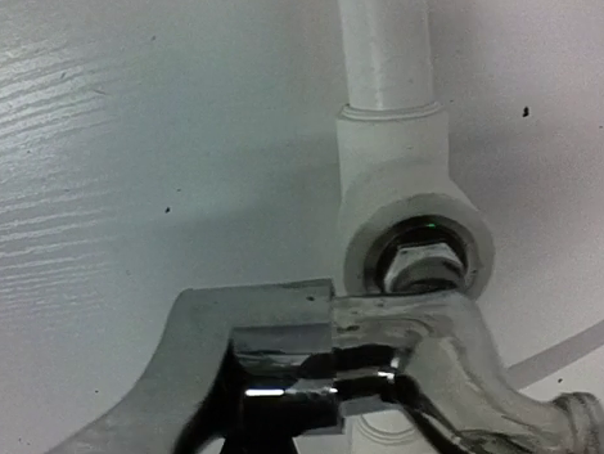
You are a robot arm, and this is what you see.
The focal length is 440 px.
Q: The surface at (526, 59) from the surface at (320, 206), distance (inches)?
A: Roughly 4.0 inches
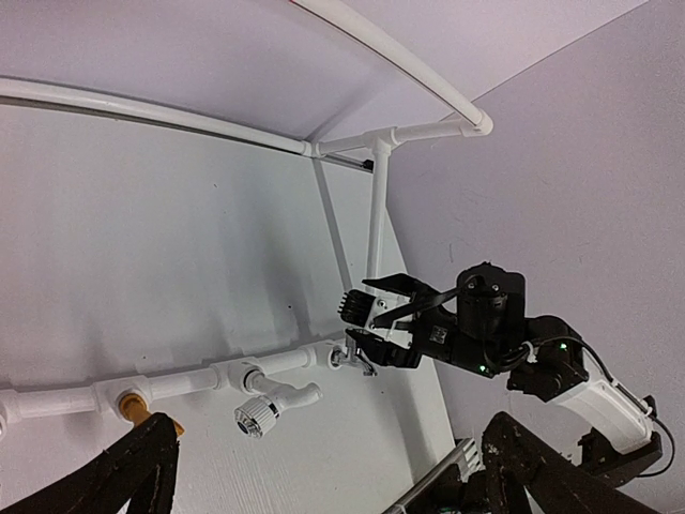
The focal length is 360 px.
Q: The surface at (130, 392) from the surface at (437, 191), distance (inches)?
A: Roughly 29.4 inches
